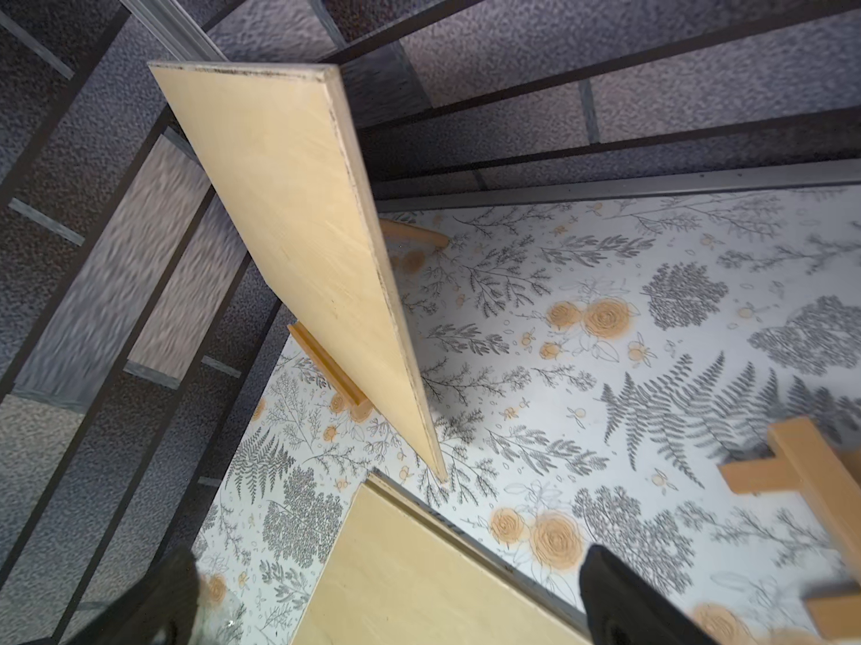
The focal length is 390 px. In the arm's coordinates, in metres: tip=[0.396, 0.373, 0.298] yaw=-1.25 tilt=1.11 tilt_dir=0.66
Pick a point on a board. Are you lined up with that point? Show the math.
Board: pixel (267, 123)
Spot straight below the gripper: (591, 589)
Error right in the picture ≈ -0.067 m
Error up in the picture ≈ 0.207 m
Picture right, in the arm's axes = (cos(yaw), sin(yaw)) = (cos(-1.25), sin(-1.25)) = (0.315, -0.949)
Picture up, in the arm's axes = (-sin(yaw), cos(yaw)) = (0.949, 0.315)
Move = error right × picture right + error up × picture up = -0.067 × (0.315, -0.949) + 0.207 × (0.949, 0.315) = (0.175, 0.129) m
Goal = tip + move = (0.396, 0.373) + (0.175, 0.129) = (0.571, 0.502) m
Distance to move = √(0.175² + 0.129²) = 0.217 m
Lined up (within 0.02 m)? 0.217 ≥ 0.02, so no
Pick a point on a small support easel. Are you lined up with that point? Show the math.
Small support easel: pixel (800, 451)
Spot straight below the gripper: (591, 589)
Error right in the picture ≈ 0.138 m
Error up in the picture ≈ 0.065 m
Picture right, in the arm's axes = (cos(yaw), sin(yaw)) = (cos(-1.25), sin(-1.25)) = (0.315, -0.949)
Picture up, in the arm's axes = (-sin(yaw), cos(yaw)) = (0.949, 0.315)
Move = error right × picture right + error up × picture up = 0.138 × (0.315, -0.949) + 0.065 × (0.949, 0.315) = (0.105, -0.110) m
Goal = tip + move = (0.396, 0.373) + (0.105, -0.110) = (0.501, 0.263) m
Distance to move = √(0.105² + (-0.110)²) = 0.152 m
Lined up (within 0.02 m)? 0.152 ≥ 0.02, so no
